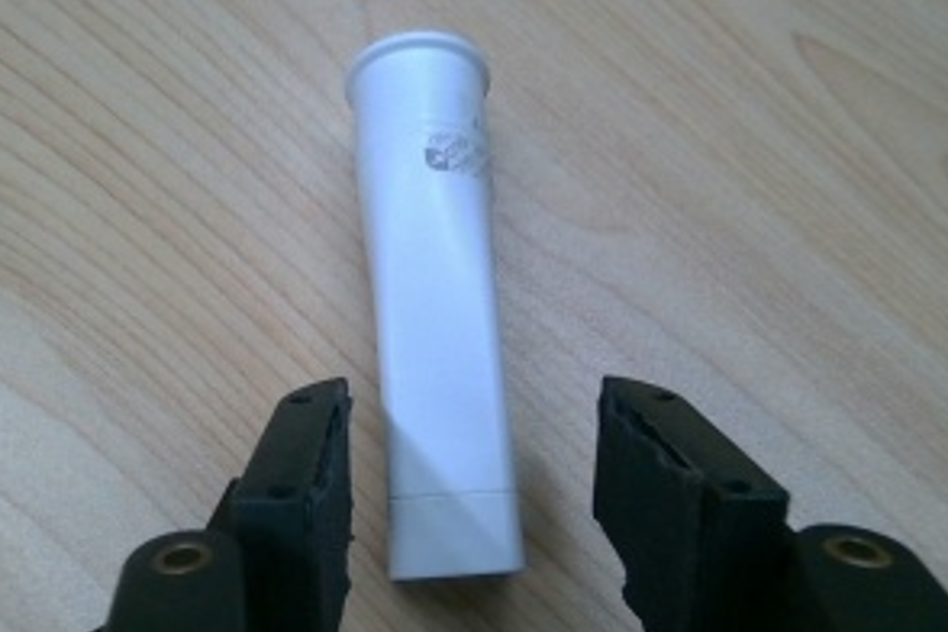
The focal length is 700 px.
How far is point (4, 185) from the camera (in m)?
0.138
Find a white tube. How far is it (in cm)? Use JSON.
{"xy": [417, 75], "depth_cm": 11.5}
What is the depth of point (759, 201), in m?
0.137
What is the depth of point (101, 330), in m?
0.130
